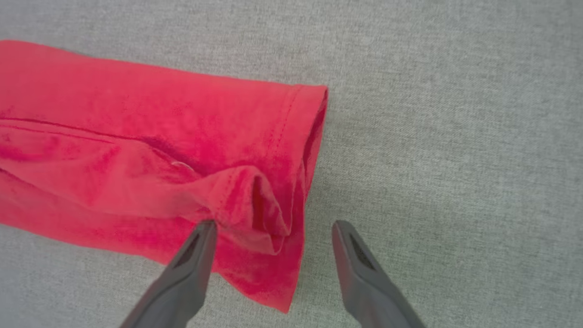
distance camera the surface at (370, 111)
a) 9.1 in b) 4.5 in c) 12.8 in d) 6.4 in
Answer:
d
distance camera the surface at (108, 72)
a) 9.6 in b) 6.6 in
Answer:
b
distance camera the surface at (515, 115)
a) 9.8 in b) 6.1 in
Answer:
b
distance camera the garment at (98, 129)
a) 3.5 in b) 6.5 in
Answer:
b
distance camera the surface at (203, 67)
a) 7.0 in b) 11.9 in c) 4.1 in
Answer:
a
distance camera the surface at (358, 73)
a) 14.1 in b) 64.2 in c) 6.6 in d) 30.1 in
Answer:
c
